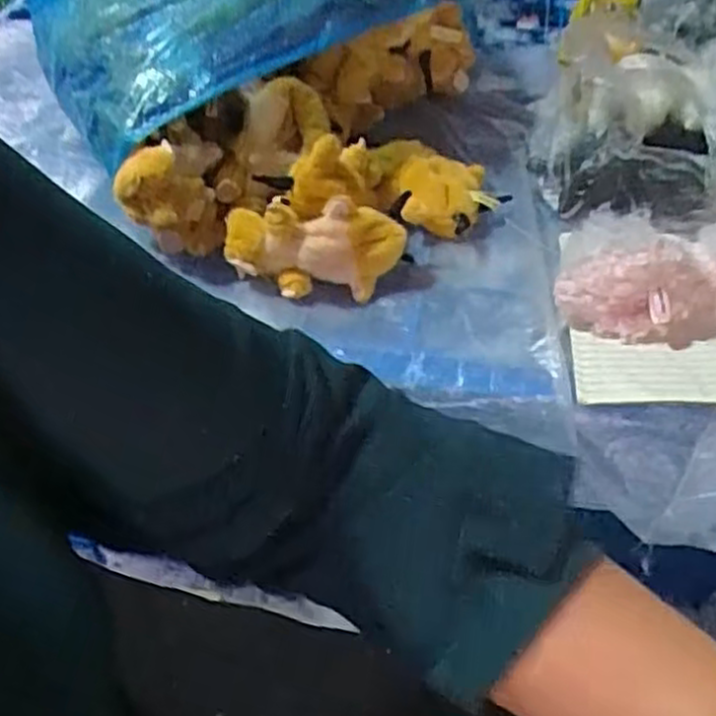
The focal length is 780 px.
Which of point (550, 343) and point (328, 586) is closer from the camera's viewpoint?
point (328, 586)

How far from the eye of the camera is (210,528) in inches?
12.07

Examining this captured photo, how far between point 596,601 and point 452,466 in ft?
0.232

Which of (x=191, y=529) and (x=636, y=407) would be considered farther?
(x=636, y=407)

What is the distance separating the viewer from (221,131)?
71.1cm

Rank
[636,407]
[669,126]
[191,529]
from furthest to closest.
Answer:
1. [669,126]
2. [636,407]
3. [191,529]

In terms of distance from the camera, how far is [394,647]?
0.304 m

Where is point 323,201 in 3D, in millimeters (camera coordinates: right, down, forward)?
(-30, -135, 678)

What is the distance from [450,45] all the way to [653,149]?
0.739 feet

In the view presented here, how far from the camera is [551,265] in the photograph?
693 millimetres

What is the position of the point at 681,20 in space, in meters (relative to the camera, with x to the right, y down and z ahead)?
(0.331, -0.346, 0.816)

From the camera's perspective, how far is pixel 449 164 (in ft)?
2.439

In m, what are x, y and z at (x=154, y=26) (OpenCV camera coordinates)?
(-0.174, -0.284, 0.662)

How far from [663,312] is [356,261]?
0.242m

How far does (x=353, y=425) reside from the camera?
31.7cm

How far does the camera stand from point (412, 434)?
0.327 m

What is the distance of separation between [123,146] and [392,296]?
0.854 feet

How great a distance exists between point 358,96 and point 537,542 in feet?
1.806

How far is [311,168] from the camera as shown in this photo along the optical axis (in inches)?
25.22

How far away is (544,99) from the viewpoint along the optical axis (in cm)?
83.8

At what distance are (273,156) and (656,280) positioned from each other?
1.112 ft

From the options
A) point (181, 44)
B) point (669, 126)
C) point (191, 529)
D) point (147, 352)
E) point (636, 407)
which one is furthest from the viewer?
point (669, 126)
